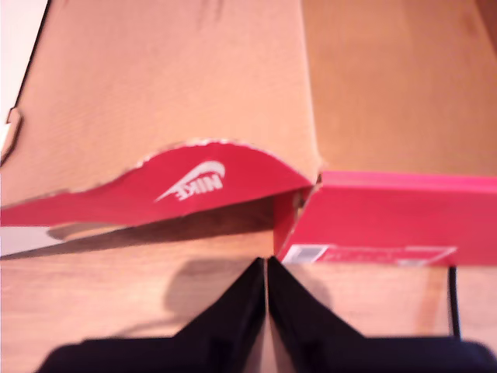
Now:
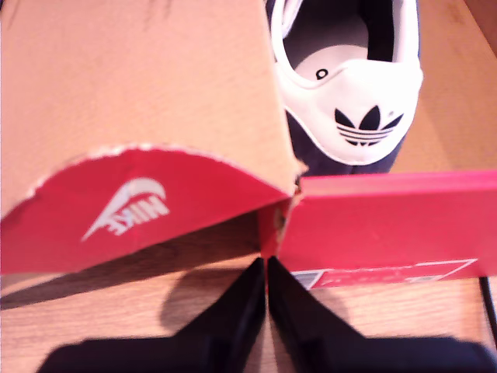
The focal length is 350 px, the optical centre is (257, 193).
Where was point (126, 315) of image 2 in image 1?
[143, 264]
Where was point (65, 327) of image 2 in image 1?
[92, 267]
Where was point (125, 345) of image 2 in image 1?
on the gripper
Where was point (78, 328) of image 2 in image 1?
[103, 269]
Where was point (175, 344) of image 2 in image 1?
on the gripper
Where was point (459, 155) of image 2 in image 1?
[447, 162]
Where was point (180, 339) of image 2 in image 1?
on the gripper
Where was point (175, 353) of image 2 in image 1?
on the gripper
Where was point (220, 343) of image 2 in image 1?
on the gripper
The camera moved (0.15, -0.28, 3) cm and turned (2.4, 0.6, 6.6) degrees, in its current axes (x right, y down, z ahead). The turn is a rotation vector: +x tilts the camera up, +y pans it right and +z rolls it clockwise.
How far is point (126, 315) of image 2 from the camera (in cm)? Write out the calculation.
Same point in image 1: (143, 264)
Lens distortion: small
With the camera's turn undone = (143, 264) rotated by (-2.4, -0.6, -6.6) degrees = (148, 293)
Disparity in x = 148 - 126 = 22 px
Pixels from centre = 148 - 257 = -109 px
Depth = (focal length * move right - pixels from centre * move ahead) / disparity = (350 * 0.15 - (-109) * 3) / 22 = (52.5 - (-327)) / 22 = 379.5 / 22 = 17.2 cm
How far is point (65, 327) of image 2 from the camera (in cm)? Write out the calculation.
Same point in image 1: (92, 267)
Lens distortion: small
With the camera's turn undone = (92, 267) rotated by (-2.4, -0.6, -6.6) degrees = (96, 302)
Disparity in x = 96 - 65 = 31 px
Pixels from centre = 96 - 257 = -161 px
Depth = (focal length * move right - pixels from centre * move ahead) / disparity = (350 * 0.15 - (-161) * 3) / 31 = (52.5 - (-483)) / 31 = 535.5 / 31 = 17.3 cm
